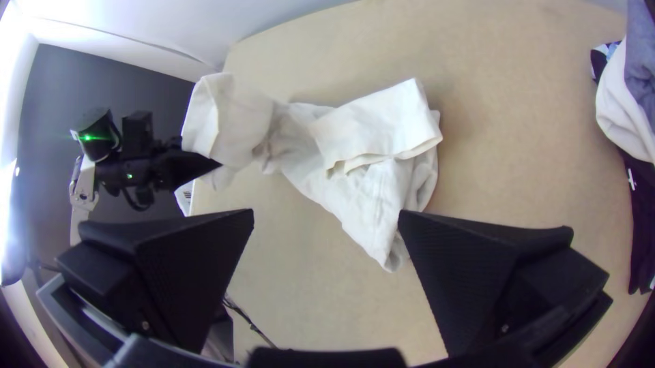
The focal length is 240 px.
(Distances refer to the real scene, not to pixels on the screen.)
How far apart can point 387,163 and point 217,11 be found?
2.066 ft

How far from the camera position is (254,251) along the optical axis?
475 mm

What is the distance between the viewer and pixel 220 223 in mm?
76

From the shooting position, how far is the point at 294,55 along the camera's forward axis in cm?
47.5

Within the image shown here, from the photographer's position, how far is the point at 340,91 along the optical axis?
1.241 feet

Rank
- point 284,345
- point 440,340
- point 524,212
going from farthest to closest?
point 284,345, point 440,340, point 524,212

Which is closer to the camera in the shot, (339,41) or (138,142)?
(138,142)

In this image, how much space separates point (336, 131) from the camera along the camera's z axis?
0.285 metres

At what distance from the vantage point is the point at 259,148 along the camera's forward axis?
31.0 cm

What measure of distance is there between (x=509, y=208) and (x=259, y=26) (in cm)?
72.3

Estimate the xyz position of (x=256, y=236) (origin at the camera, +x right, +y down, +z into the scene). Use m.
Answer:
(-0.157, 0.175, 0.475)

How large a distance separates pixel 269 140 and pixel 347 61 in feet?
0.625

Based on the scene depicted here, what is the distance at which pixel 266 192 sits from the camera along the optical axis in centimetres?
46.8

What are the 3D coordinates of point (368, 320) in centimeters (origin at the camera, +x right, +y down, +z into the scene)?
(6.0, 24.6, 28.4)

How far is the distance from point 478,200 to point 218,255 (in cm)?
26.2

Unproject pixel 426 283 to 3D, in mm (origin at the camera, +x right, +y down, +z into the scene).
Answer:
(39, 51, 77)

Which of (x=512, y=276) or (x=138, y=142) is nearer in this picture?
(x=512, y=276)

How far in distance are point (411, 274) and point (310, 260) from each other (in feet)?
0.584

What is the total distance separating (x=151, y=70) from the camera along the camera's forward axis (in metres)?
1.201

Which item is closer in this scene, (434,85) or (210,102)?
(210,102)

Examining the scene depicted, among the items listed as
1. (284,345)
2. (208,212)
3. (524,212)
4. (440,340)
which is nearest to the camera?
(524,212)

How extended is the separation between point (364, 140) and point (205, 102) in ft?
0.626

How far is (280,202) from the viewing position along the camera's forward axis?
43.7 centimetres
